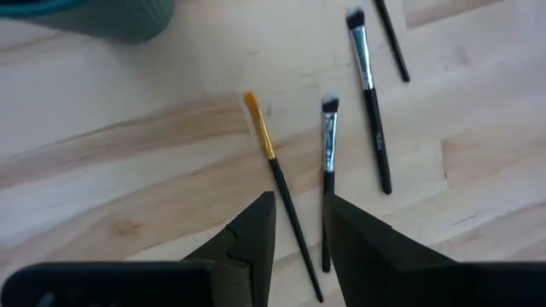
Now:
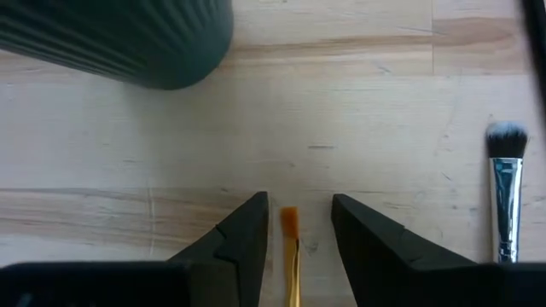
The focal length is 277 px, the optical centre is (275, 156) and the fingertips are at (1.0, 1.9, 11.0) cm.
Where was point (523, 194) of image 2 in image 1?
[369, 46]
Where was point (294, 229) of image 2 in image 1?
[255, 106]
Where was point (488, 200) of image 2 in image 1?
[354, 57]
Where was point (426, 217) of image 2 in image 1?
[325, 76]
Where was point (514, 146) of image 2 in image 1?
[359, 19]
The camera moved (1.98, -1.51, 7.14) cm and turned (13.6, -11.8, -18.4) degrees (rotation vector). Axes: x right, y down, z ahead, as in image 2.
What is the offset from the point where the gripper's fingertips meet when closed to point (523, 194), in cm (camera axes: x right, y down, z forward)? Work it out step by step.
Match in image 1: (369, 46)
Lens distortion: small
Corrected for the turn = (369, 46) rotated by (-13.6, 11.8, 18.4) degrees = (453, 154)
Shift in x = 453 - 523 = -70 px
Pixels from centre = 453 - 275 = 178 px
Depth = (focal length * move right - pixels from centre * move ahead) / shift = (277 * 1.98 - 178 * 7.14) / (-70) = (548.46 - 1270.92) / (-70) = -722.46 / (-70) = 10.3 cm
Right of the camera = (x - centre x) * depth / focal length = (523 - 275) * 10.3 / 277 = 9.2 cm
Down from the camera = (y - centre y) * depth / focal length = (194 - 156) * 10.3 / 277 = 1.4 cm
Offset = (right, down, depth) - fingertips = (9.2, 1.4, 10.3) - (1.0, 1.9, 11.0) = (8.2, -0.5, -0.7) cm
If I closed now, would that point be between the fingertips? no
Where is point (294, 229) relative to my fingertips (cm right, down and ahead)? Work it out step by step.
Match in image 1: (255, 106)
Lens distortion: small
Corrected for the turn = (255, 106) rotated by (-13.6, 11.8, 18.4) degrees = (318, 177)
Shift in y = 177 - 229 = -52 px
Pixels from centre = 177 - 156 = 21 px
Depth = (focal length * move down - pixels from centre * move ahead) / shift = (277 * (-1.51) - 21 * 7.14) / (-52) = (-418.27 - 149.94) / (-52) = -568.21 / (-52) = 10.9 cm
Right of the camera = (x - centre x) * depth / focal length = (294 - 275) * 10.9 / 277 = 0.7 cm
Down from the camera = (y - centre y) * depth / focal length = (229 - 156) * 10.9 / 277 = 2.9 cm
Offset = (right, down, depth) - fingertips = (0.7, 2.9, 10.9) - (1.0, 1.9, 11.0) = (-0.3, 1.0, -0.1) cm
If I closed now, would that point be between the fingertips? yes
